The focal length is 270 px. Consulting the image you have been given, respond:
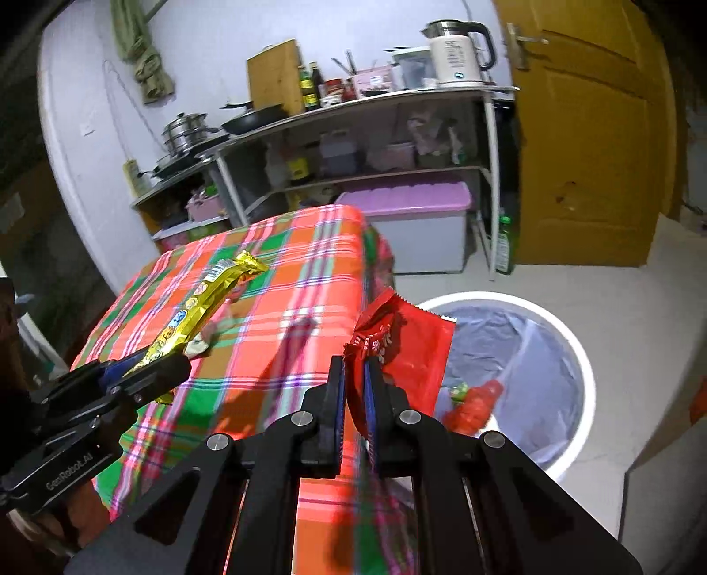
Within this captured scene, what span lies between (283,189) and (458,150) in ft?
2.731

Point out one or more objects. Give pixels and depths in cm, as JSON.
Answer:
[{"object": "white bin", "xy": [575, 345], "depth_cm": 21.0}, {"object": "red wrapper", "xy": [407, 341], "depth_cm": 14.2}, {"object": "purple-lidded box", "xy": [420, 221], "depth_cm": 93.3}]

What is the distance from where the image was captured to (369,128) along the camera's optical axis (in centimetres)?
110.2

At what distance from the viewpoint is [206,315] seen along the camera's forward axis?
146 millimetres

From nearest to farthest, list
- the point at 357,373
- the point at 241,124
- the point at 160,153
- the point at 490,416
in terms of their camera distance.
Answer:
the point at 357,373 < the point at 490,416 < the point at 241,124 < the point at 160,153

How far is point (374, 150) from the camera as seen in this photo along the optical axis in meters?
1.055

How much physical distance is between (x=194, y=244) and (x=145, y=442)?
0.485 m

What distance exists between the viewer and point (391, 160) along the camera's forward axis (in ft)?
3.426

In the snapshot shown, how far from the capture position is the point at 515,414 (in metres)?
0.294

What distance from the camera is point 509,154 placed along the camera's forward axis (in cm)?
83.7

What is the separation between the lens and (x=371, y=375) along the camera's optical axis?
102 millimetres

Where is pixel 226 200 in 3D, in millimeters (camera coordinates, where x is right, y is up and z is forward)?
(-529, 410, 1014)

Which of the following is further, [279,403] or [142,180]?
[142,180]

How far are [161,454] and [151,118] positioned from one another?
189.9 centimetres

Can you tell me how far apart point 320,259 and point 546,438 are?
0.357 metres

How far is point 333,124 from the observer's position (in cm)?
106.1

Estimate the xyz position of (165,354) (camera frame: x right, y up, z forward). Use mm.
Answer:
(-104, -32, 124)

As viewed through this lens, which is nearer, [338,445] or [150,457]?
[338,445]
